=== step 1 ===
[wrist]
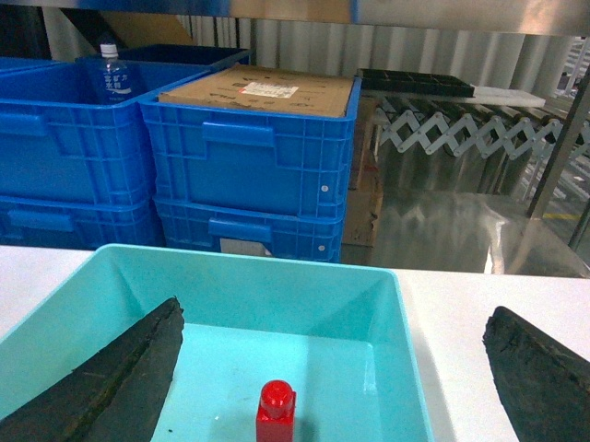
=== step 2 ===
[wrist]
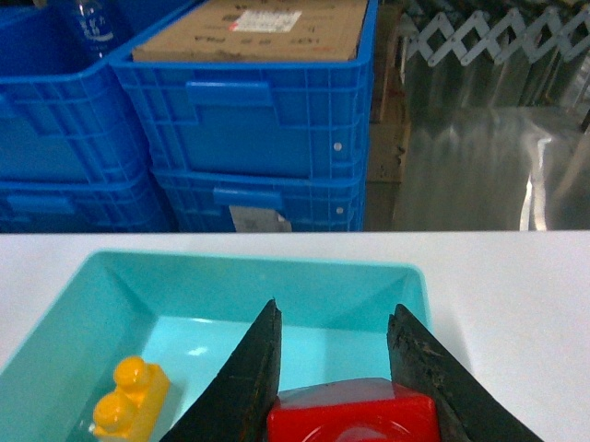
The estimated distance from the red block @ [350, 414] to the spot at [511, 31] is 148.2 centimetres.
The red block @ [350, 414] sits 6.8 centimetres from the camera.
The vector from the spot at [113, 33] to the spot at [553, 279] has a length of 85.7 centimetres.
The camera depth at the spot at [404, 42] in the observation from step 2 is 119.9 centimetres.
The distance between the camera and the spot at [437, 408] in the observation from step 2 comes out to 7.0 centimetres.
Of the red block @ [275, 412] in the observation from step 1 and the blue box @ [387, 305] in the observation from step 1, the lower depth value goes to the red block.
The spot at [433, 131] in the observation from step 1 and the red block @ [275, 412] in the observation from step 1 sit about 137.6 centimetres from each other.
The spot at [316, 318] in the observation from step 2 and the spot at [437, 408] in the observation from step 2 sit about 31.9 centimetres from each other.
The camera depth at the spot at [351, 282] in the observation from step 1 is 39.0 centimetres.
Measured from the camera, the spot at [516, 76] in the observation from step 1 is 194.6 centimetres away.
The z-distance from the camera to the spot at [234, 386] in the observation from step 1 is 37.0 centimetres.
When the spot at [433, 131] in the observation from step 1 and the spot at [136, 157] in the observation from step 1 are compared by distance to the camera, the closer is the spot at [136, 157] in the observation from step 1.
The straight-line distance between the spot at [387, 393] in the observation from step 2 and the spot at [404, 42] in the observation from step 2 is 133.6 centimetres.
